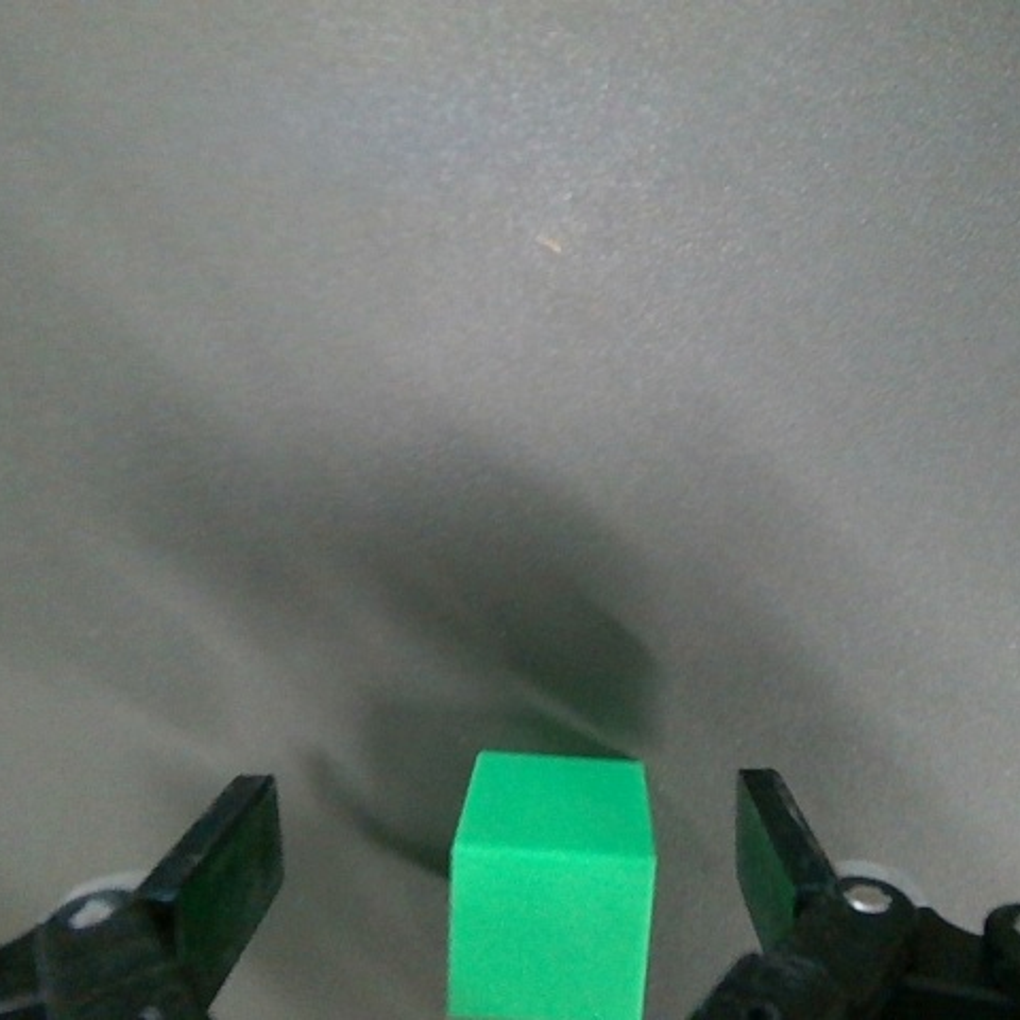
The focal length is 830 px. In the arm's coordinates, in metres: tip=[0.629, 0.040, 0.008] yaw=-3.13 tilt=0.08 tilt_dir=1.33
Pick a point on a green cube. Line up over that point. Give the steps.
Green cube: pixel (553, 851)
Where the gripper would land: (511, 830)
Gap right in the image: about 0.009 m
Gap up in the image: about 0.013 m, after correcting for the viewing angle (in raw pixels, the point is below the landing spot)
Image right, in the arm's axes = (cos(yaw), sin(yaw)) = (cos(-3.13), sin(-3.13)) = (-1.000, -0.012)
Image up, in the arm's axes = (-sin(yaw), cos(yaw)) = (0.012, -1.000)
Move = gap right * image right + gap up * image up = 0.009 * (-1.000, -0.012) + 0.013 * (0.012, -1.000) = (-0.009, -0.013) m
New position = tip + move = (0.629, 0.040) + (-0.009, -0.013) = (0.620, 0.027) m
Distance to move = sqrt((-0.009)^2 + (-0.013)^2) = 0.016 m
Lined up to begin with (within 0.02 m)? 0.016 < 0.02, so yes
